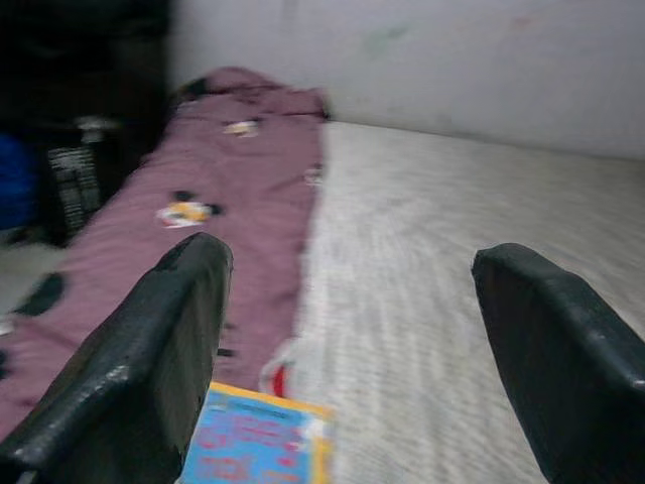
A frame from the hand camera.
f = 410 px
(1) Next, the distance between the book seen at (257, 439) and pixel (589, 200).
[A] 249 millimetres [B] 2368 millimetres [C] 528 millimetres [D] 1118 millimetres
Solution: D
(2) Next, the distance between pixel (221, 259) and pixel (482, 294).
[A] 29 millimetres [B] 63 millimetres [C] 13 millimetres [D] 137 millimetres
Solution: B
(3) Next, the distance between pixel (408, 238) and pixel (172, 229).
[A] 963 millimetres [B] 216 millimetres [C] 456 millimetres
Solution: C
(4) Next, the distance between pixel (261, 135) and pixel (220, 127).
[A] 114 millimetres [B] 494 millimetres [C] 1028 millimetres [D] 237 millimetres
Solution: A
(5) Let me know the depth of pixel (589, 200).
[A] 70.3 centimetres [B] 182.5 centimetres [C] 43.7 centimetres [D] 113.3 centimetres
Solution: D
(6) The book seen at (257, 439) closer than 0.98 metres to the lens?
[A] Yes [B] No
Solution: A
